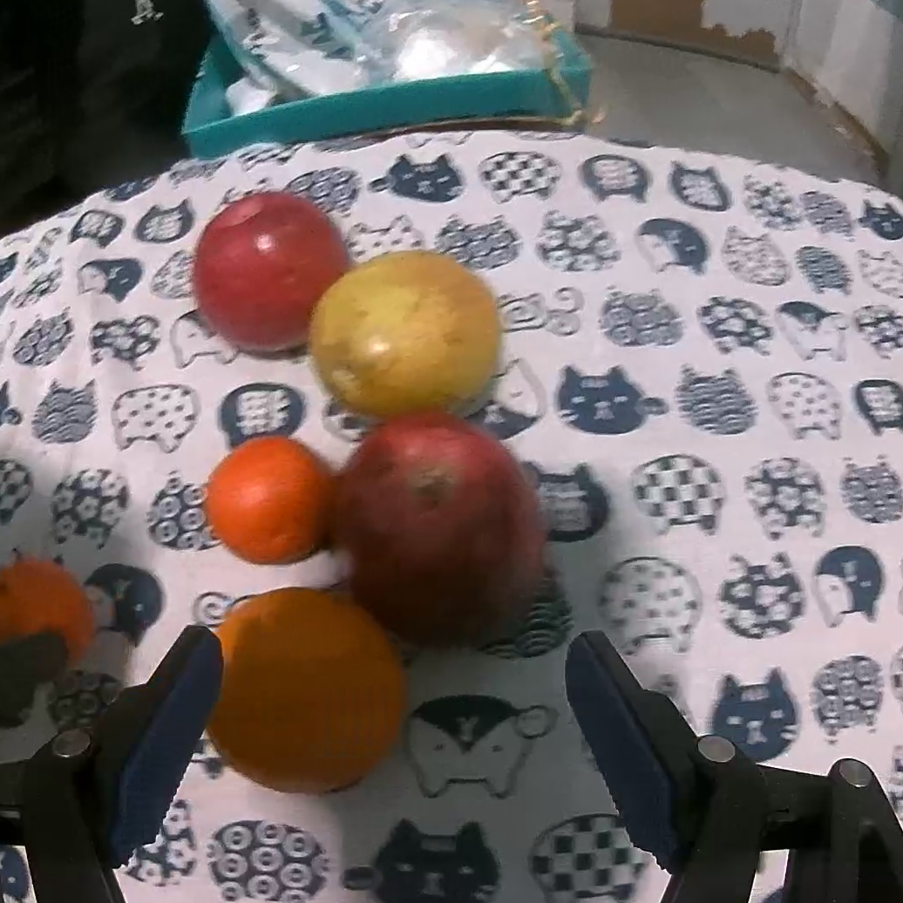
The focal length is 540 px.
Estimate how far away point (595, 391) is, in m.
0.213
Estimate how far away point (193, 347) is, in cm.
23.9
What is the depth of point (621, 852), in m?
0.134
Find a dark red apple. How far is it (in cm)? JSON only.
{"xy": [439, 523], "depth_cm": 14.4}
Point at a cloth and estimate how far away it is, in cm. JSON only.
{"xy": [805, 457], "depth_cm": 18.7}
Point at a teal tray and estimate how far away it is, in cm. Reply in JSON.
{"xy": [378, 105], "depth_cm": 34.7}
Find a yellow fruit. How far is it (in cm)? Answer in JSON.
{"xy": [404, 343], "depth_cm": 16.1}
